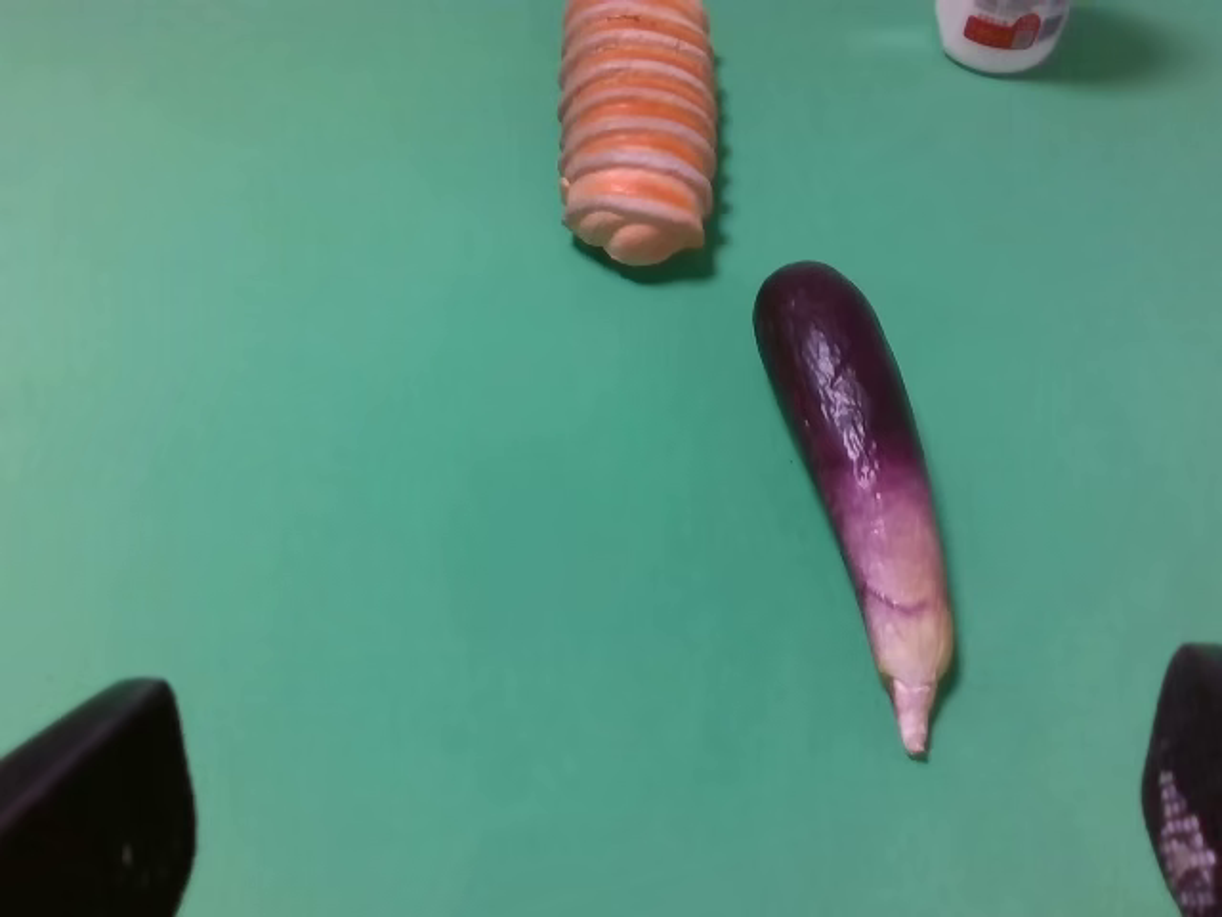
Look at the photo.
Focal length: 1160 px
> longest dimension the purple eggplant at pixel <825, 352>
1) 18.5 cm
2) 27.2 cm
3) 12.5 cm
3) 12.5 cm
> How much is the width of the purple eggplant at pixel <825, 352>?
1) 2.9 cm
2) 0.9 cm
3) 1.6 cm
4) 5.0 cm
1) 2.9 cm
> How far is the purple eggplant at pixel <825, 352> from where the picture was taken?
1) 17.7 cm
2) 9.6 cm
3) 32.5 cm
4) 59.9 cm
3) 32.5 cm
